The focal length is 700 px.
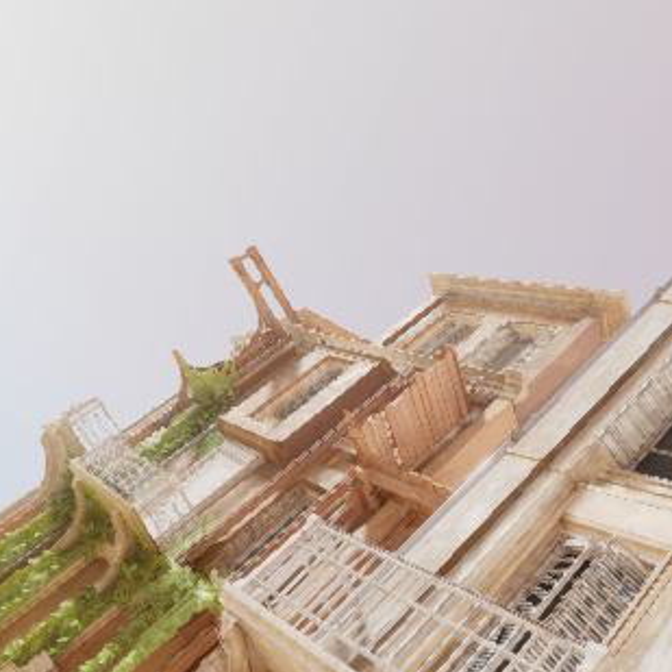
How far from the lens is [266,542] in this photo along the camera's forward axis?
15.6m

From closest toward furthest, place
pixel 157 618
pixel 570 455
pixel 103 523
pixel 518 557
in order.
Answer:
pixel 518 557 < pixel 570 455 < pixel 157 618 < pixel 103 523

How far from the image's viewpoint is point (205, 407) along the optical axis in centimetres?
2044

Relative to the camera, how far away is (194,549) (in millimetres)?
14922

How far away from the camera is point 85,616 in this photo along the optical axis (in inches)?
553

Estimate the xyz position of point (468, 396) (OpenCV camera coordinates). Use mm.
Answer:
(3054, 1530, 16543)

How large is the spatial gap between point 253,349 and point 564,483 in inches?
588

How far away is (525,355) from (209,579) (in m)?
9.99

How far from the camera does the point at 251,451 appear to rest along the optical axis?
17.8m

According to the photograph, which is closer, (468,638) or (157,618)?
(468,638)

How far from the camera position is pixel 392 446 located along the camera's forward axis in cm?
1623

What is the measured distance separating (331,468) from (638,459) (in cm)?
898

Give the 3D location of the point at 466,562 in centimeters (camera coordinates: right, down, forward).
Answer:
(140, 252, 760)

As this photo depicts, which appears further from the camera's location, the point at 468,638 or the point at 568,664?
the point at 568,664

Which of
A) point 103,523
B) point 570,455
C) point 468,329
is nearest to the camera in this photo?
point 570,455

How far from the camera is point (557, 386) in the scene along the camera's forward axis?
17460mm

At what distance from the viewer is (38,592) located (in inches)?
606

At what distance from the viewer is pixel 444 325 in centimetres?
2126

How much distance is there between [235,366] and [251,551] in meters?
7.72

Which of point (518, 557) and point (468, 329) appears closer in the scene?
point (518, 557)

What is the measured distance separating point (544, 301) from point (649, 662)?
48.4ft

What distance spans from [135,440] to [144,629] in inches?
296

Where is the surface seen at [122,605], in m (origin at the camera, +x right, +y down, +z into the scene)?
(-4.63, 5.87, 14.37)
